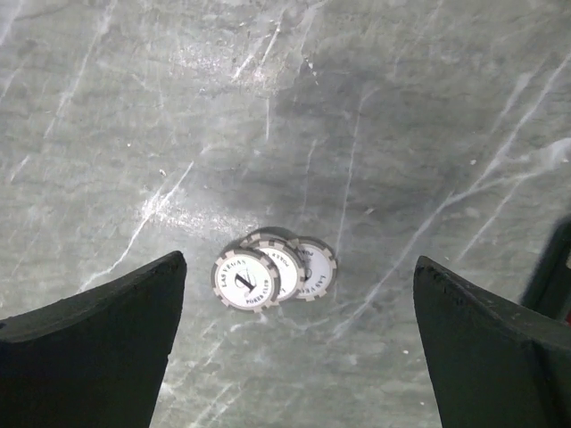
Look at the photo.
[request] Depth to point <302, 159>, please. (Unit: cm) Leave out the unit.
[reply] 20.8
[request] For point <415, 71> and point <441, 388>, whose distance to the camera is larger?
[reply] point <415, 71>
[request] Find the distance between point <302, 159> and point <441, 388>. (Unit: cm) Leave out the unit.
[reply] 13.2
[request] Figure out the depth difference between point <9, 86> and the closer point <147, 367>
(Unit: cm) Leave out the unit.
[reply] 8.8
[request] Find the distance between point <282, 275> and point <147, 367>. (Unit: cm) Leave out the unit.
[reply] 10.9
[request] what's the real distance point <9, 86> to point <415, 71>
(Unit: cm) Leave out the unit.
[reply] 20.6
